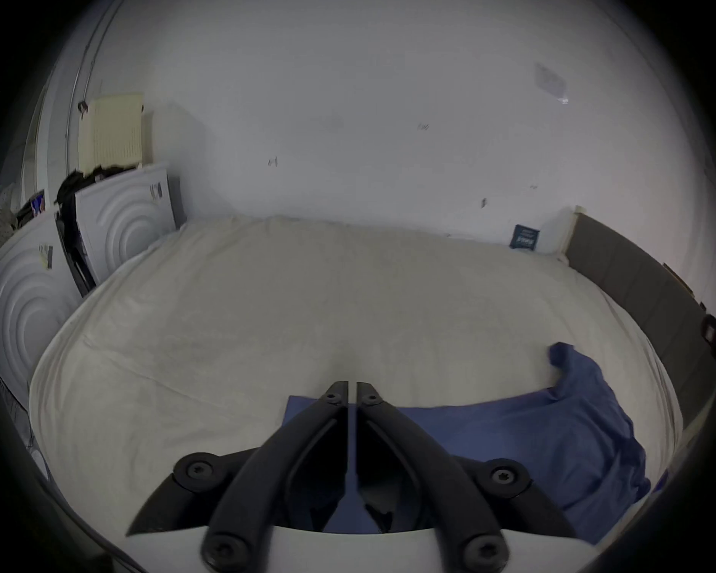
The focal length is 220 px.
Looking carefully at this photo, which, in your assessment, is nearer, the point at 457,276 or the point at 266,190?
the point at 457,276

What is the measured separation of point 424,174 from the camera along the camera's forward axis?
0.831m

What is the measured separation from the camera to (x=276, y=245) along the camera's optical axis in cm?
63.4

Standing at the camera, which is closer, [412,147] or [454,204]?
[412,147]

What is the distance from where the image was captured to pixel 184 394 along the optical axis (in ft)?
0.718

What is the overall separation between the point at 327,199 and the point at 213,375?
0.853 meters

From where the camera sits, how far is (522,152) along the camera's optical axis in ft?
2.284

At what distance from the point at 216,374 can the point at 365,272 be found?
395 millimetres

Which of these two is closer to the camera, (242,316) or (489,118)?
(242,316)

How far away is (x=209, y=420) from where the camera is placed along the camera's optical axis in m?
0.201

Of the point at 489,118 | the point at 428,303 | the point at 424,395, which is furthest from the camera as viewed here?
the point at 489,118

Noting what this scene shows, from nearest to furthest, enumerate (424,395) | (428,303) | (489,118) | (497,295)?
(424,395), (428,303), (497,295), (489,118)

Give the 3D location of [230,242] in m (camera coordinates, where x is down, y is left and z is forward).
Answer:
(-0.148, 0.424, 0.638)

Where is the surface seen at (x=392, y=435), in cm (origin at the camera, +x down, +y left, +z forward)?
(5.1, -1.2, 6.3)

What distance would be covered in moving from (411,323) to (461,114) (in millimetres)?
911

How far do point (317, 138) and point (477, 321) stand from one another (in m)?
0.902

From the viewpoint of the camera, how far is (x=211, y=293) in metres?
0.410

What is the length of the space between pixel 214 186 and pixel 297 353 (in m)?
1.081

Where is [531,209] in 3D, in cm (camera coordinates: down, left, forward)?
(-39.6, -89.4, 83.7)

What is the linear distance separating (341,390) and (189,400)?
276mm

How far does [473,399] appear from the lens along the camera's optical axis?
26.3cm

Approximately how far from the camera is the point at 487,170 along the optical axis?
2.559ft

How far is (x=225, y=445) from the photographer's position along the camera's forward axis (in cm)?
18.1
